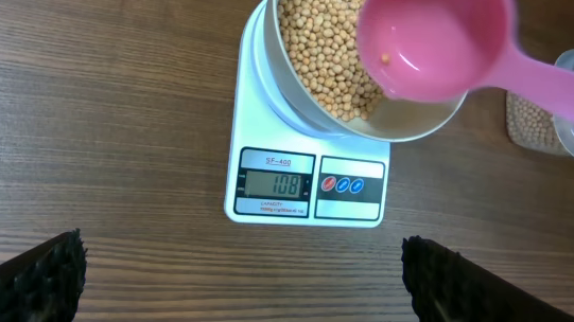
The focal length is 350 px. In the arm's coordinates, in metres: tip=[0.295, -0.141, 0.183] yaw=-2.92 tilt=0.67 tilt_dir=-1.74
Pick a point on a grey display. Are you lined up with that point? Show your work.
Grey display: at (275, 184)
Going straight down, the gripper lands at: (181, 207)
Error right in the image ≈ 0.075 m
Error up in the image ≈ 0.019 m
Image right, in the arm's axes = (cos(yaw), sin(yaw)) = (cos(-2.92), sin(-2.92)) = (-0.976, -0.220)
Image up, in the arm's axes = (-sin(yaw), cos(yaw)) = (0.220, -0.976)
Move = error right × image right + error up × image up = 0.075 × (-0.976, -0.220) + 0.019 × (0.220, -0.976) = (-0.069, -0.035) m
New position = tip + move = (0.295, -0.141) + (-0.069, -0.035) = (0.226, -0.176) m
Distance to move = √((-0.069)² + (-0.035)²) = 0.077 m
Lined up (within 0.02 m)? 0.077 ≥ 0.02, so no
